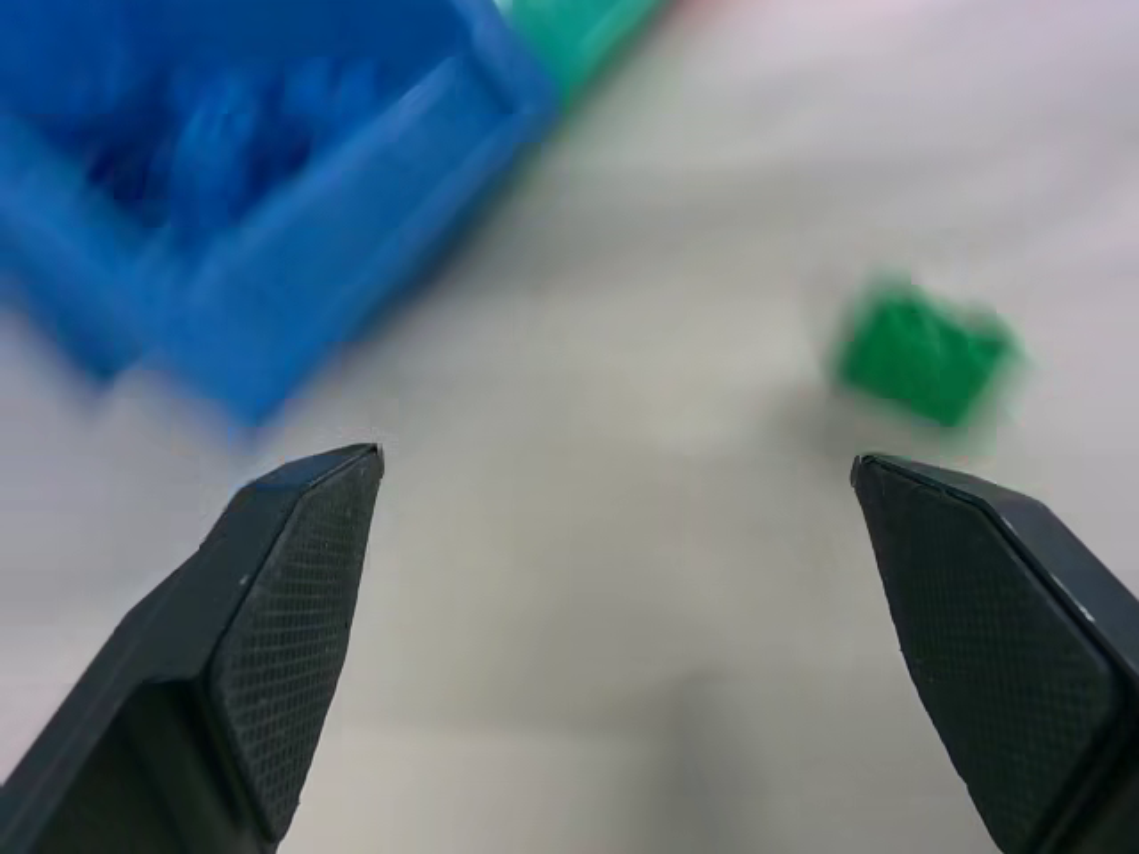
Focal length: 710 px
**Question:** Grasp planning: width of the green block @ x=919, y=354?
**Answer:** around 2.9cm

